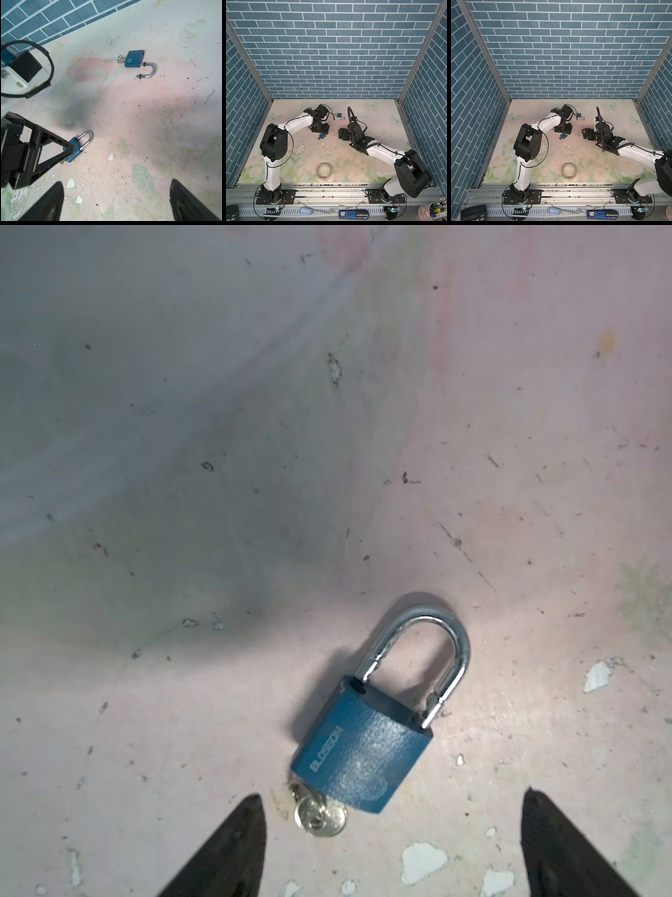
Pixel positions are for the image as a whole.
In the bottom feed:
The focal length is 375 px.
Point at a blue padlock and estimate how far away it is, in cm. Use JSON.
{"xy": [362, 760], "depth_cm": 12.7}
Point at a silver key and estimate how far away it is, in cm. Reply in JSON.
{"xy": [321, 817], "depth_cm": 14.8}
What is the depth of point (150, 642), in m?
0.128
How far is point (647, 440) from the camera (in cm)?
12.5
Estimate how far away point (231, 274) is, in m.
0.106
